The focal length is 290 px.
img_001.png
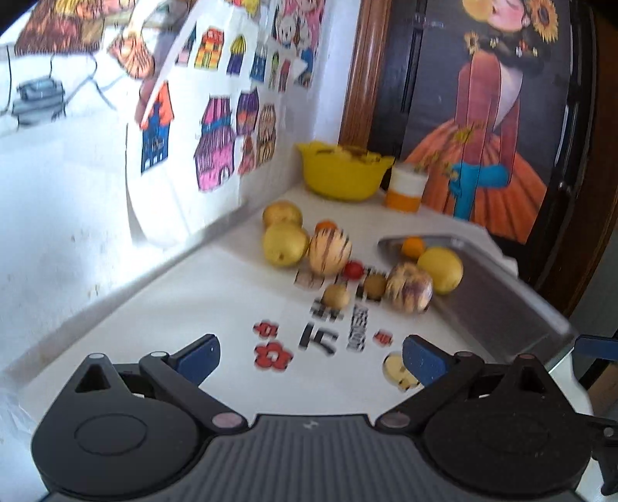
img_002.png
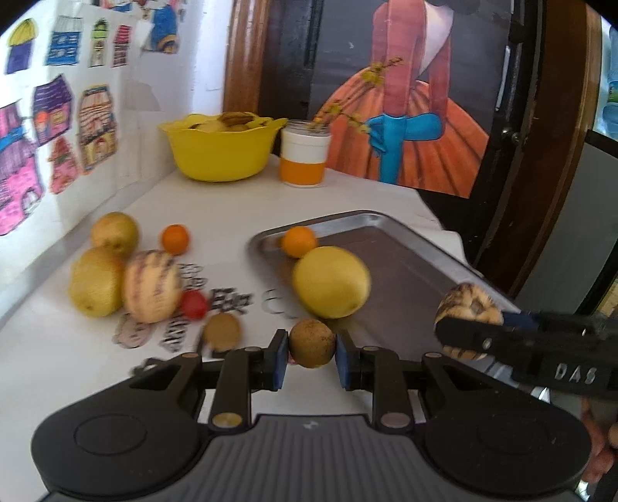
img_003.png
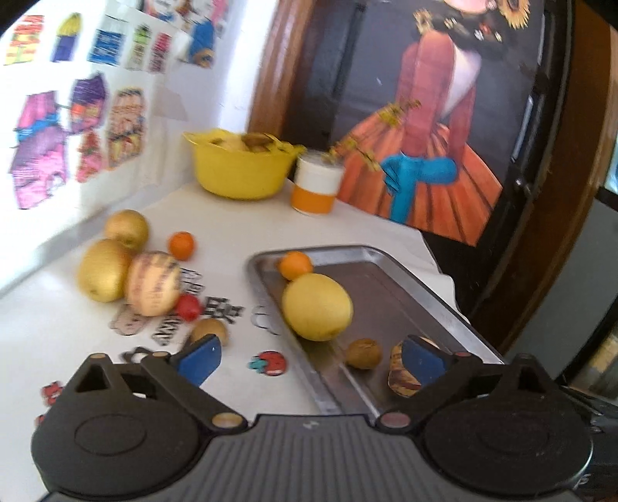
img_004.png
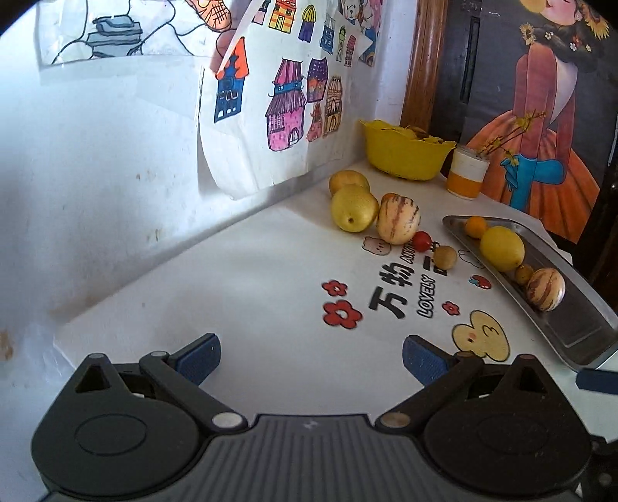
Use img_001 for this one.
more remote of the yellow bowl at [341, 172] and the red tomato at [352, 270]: The yellow bowl.
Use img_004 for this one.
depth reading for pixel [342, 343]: 19.0 centimeters.
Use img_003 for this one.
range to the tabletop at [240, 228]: 39.8 centimeters.
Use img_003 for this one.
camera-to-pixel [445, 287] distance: 37.9 centimeters.
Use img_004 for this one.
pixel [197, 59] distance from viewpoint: 16.2 centimeters.
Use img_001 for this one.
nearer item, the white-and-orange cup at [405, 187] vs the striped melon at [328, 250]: The striped melon.
